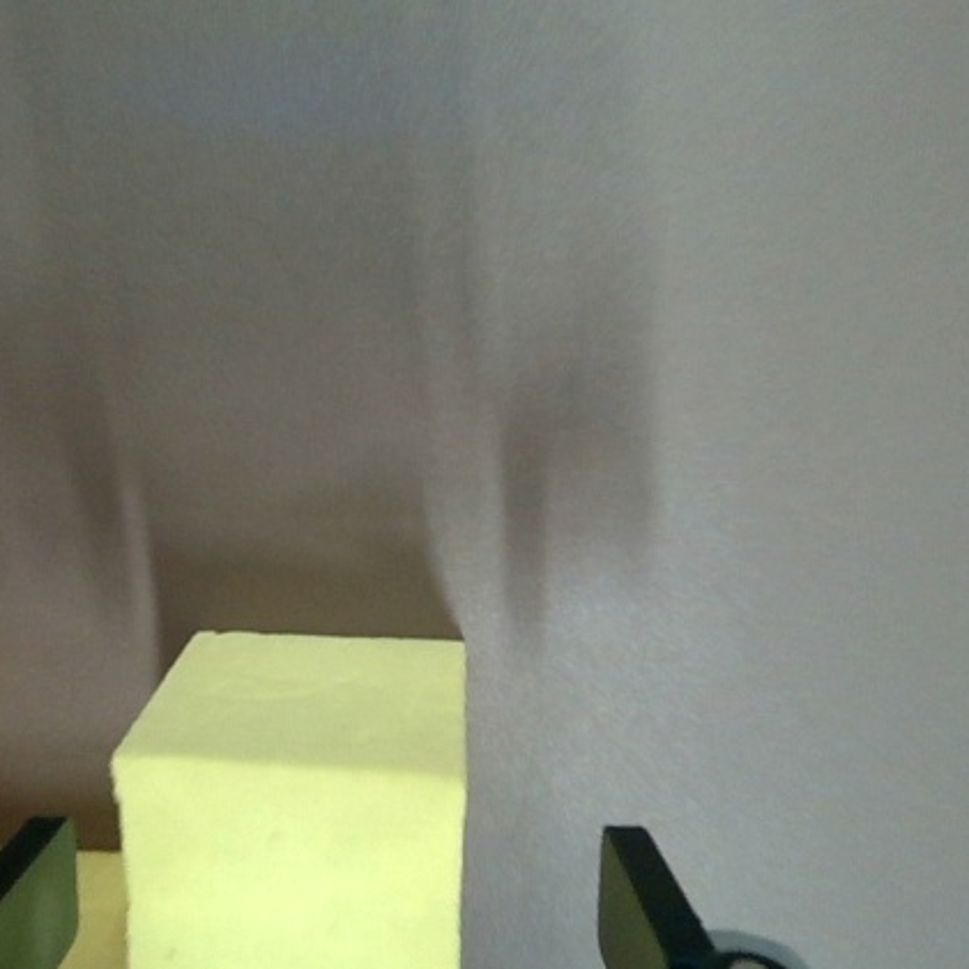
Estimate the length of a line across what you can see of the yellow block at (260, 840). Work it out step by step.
Real size ≈ 5.8 cm
Edges: (123, 838), (462, 845)
Size in the image = √((462 − 123)² + (845 − 838)²) = 339 px
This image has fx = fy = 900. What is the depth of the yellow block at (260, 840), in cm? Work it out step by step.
Distance = focal length × real size / size in the image = 900 × 5.8 / 339 = 15.4 cm
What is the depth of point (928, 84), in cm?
17.2
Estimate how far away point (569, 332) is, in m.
0.188
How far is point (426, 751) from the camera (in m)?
0.154
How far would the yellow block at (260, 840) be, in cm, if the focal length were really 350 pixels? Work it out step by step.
Distance = focal length × real size / size in the image = 350 × 5.8 / 339 = 6.0 cm
